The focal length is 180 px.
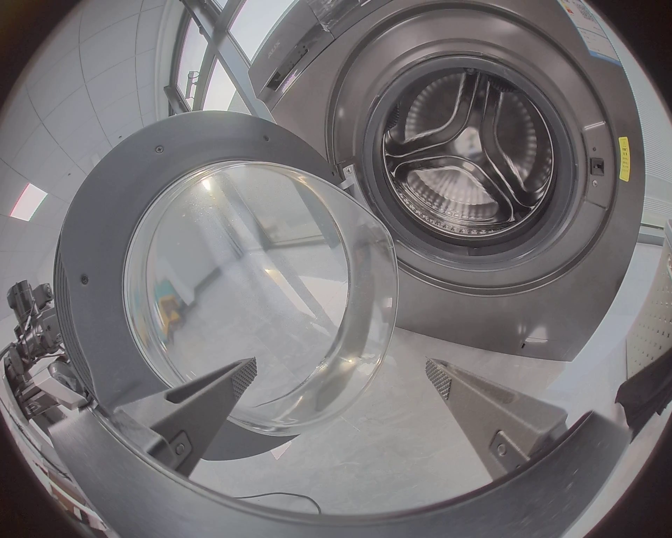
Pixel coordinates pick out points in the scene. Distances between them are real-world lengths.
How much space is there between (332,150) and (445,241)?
279 mm

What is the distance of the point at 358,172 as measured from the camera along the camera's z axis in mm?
301

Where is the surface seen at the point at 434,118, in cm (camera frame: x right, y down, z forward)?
(26.2, -40.2, 36.2)

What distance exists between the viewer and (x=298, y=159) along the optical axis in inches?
9.10

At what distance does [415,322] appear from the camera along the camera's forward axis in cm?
49.7

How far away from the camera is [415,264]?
0.366 metres

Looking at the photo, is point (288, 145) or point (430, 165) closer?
point (288, 145)

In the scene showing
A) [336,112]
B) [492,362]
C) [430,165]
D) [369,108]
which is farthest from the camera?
[430,165]

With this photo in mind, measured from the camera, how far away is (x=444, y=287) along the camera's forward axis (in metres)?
0.348

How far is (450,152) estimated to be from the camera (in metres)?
0.385

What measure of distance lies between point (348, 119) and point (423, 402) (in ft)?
2.075

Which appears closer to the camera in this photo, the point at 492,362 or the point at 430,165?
the point at 492,362

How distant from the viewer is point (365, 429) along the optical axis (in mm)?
387

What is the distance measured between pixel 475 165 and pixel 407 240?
309 mm

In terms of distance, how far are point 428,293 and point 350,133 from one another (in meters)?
0.360

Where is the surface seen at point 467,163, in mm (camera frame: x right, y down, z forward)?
(346, -282, 375)

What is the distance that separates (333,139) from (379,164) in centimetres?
9.3

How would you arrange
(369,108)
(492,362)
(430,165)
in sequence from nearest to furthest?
(369,108)
(492,362)
(430,165)

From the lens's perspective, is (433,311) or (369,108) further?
(433,311)

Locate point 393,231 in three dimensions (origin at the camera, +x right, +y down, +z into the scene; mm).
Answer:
(113, -75, 346)

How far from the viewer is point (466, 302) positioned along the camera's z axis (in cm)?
33.0

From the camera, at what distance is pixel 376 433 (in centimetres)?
36.5

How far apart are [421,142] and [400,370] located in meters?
0.666
